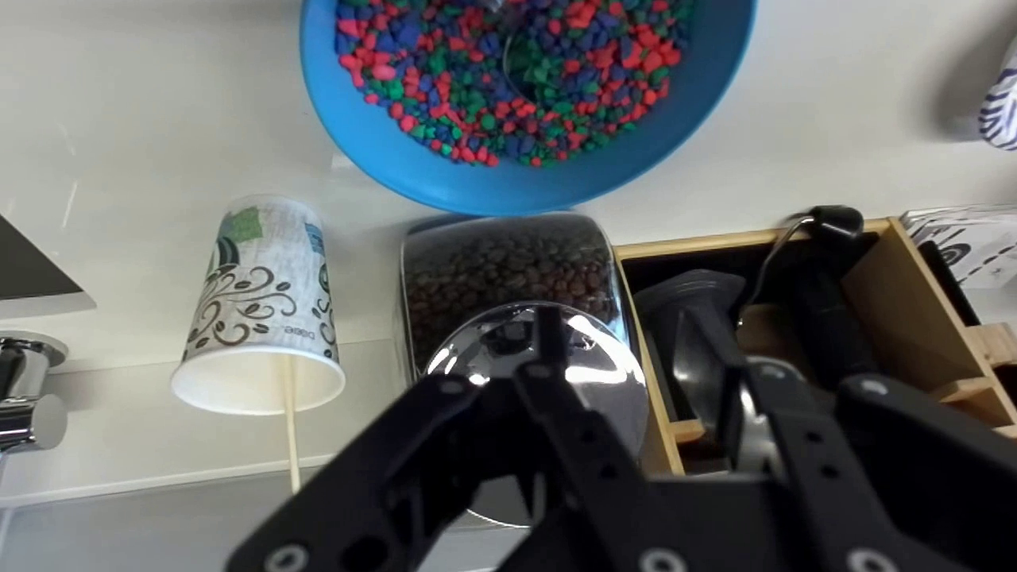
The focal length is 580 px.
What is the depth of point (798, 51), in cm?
32.2
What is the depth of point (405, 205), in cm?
38.5
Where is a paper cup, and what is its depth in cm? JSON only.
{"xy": [262, 303], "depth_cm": 31.8}
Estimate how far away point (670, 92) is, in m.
0.27
